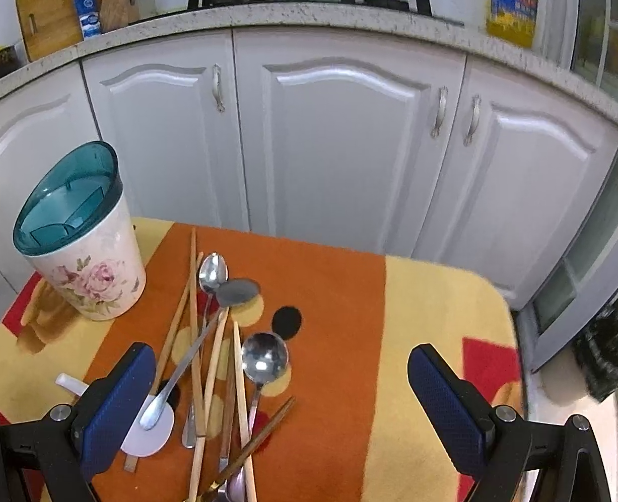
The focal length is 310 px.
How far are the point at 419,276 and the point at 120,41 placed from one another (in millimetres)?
745

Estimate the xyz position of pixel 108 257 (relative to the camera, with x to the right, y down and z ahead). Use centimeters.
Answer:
(-16.8, 0.5, 22.3)

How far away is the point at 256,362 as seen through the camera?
0.760ft

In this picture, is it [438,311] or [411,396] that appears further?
[438,311]

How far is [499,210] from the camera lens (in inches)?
24.79

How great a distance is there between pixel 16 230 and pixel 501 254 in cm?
94.0

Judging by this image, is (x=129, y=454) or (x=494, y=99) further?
(x=494, y=99)

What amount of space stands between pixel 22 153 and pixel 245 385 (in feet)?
2.358

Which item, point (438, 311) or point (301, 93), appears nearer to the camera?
point (438, 311)

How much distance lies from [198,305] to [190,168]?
565 millimetres

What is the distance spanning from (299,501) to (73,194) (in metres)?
0.348

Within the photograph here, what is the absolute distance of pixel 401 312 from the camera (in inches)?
11.48

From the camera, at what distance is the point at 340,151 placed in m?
0.633

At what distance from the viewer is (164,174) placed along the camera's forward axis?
2.536 ft

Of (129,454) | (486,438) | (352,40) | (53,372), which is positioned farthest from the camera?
(352,40)

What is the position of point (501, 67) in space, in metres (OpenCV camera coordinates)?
(0.365, -0.336, 0.418)

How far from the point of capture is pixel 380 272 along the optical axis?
0.327m

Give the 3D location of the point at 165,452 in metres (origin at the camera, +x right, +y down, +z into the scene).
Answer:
(-0.106, 0.156, 0.183)

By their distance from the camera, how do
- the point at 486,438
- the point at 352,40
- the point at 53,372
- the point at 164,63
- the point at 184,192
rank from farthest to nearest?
the point at 184,192
the point at 164,63
the point at 352,40
the point at 53,372
the point at 486,438

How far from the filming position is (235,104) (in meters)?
0.597

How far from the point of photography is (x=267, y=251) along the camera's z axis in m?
0.341

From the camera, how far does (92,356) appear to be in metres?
0.232

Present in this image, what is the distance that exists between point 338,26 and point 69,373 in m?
0.634
